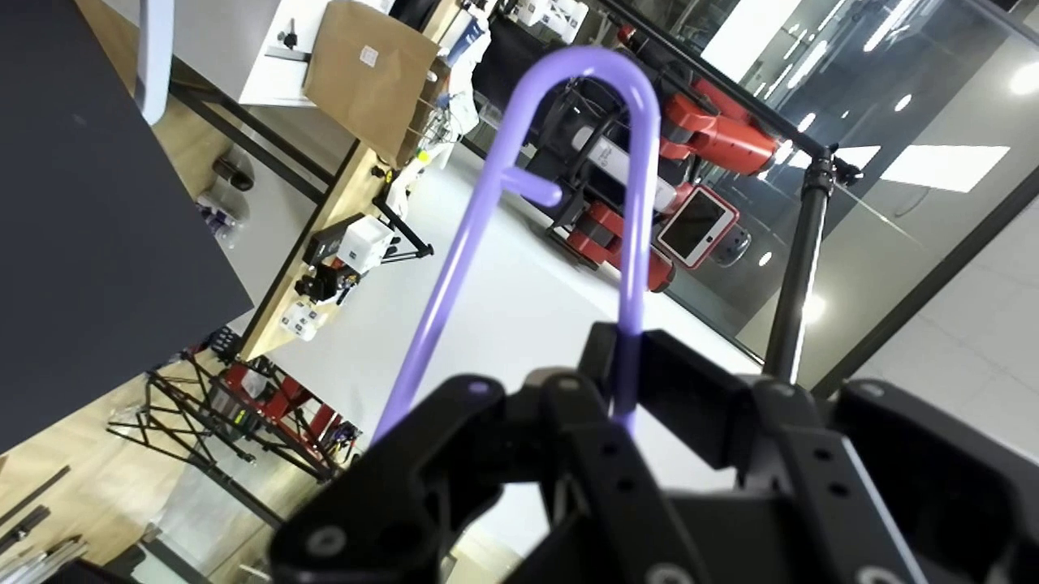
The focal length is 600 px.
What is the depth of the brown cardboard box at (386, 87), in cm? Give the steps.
Physical size ≈ 29.4 cm
Edges: (312, 55), (432, 108)
Size in the image = sqrt((432 - 312)^2 + (108 - 55)^2) = 131 px
Depth = focal length * physical size / size in the image = 600 * 29.4 / 131 = 134.7 cm
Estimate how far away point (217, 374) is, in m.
3.043
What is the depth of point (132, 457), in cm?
329.4
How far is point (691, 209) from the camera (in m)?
2.228
